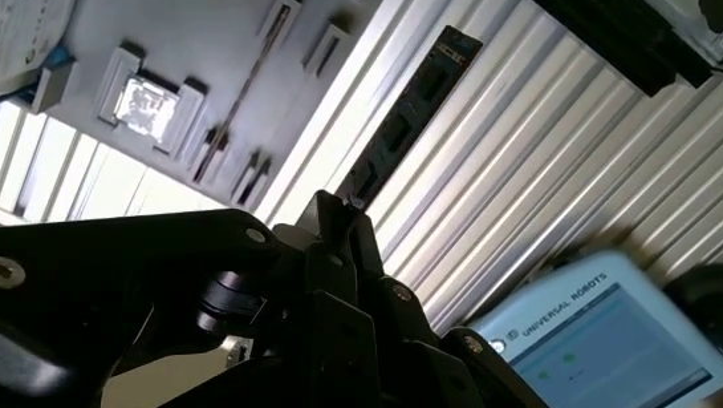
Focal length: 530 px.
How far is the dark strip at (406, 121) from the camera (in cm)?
14.2
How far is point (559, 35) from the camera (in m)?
0.353
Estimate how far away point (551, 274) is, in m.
0.412
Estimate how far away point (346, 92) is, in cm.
37.1
